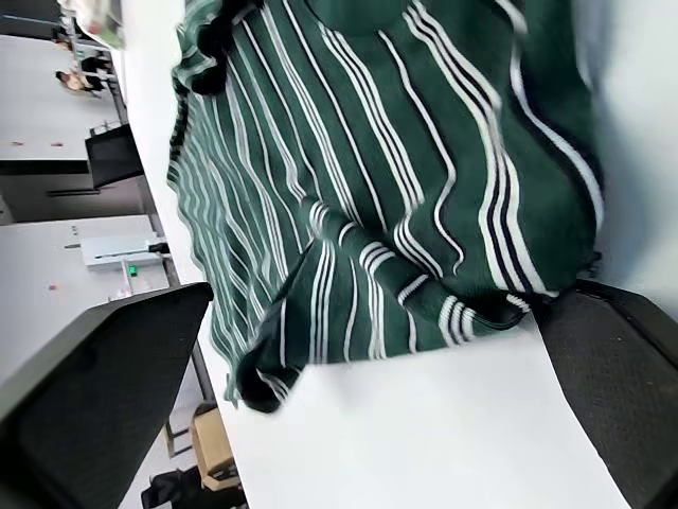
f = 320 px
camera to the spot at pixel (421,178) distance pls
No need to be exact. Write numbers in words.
eleven centimetres
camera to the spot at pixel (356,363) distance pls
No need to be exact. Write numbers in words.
eighteen centimetres
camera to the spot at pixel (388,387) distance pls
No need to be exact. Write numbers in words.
sixteen centimetres
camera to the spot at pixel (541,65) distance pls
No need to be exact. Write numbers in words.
eight centimetres
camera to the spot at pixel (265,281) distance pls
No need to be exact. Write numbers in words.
twenty-three centimetres
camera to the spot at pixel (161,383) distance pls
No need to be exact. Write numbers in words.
seven centimetres
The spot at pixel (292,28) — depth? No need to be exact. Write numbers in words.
fifteen centimetres
